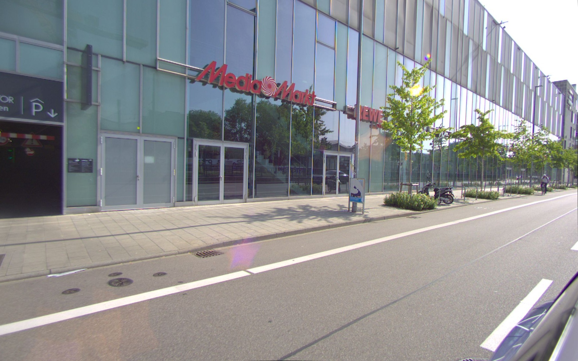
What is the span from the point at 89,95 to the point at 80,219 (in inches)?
141

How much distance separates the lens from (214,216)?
9.18 metres

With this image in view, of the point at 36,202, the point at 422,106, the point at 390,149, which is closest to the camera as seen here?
the point at 36,202

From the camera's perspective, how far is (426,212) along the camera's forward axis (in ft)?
40.8

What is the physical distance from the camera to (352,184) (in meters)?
11.4

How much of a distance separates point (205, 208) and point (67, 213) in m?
3.90

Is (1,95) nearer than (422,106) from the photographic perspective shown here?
Yes

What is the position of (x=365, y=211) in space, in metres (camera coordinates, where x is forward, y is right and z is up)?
(11.19, 2.99, -1.22)

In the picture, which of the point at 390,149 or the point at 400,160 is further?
the point at 390,149

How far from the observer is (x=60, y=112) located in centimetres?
843

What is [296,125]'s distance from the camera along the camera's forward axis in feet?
62.2

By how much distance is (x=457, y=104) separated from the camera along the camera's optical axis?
25.7 metres

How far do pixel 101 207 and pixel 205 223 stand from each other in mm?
3620

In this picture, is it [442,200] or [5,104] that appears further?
[442,200]

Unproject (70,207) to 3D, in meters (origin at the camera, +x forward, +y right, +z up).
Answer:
(8.65, -6.22, -0.84)

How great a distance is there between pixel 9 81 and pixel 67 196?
126 inches

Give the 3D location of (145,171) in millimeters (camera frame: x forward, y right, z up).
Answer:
(9997, -4677, 195)

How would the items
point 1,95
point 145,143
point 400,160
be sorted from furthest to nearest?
1. point 400,160
2. point 145,143
3. point 1,95

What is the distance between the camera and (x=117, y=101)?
9354 millimetres

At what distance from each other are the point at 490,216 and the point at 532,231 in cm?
318

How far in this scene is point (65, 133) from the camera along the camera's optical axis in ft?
28.0

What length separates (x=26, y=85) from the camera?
26.2ft

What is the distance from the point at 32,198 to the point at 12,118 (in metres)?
5.96
